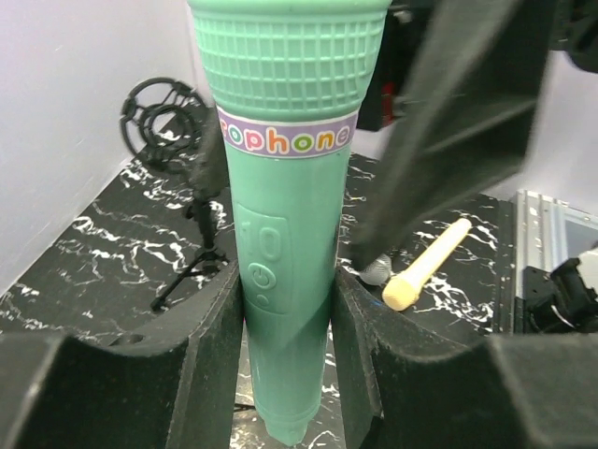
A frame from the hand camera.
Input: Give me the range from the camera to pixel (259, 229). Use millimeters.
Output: 104 millimeters
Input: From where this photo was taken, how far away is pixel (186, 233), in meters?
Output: 0.625 meters
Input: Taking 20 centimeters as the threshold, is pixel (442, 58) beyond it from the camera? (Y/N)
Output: N
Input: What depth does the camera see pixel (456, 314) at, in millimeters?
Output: 575 millimeters
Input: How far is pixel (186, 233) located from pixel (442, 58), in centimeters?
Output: 57.5 centimeters
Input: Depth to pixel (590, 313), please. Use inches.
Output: 18.5 inches
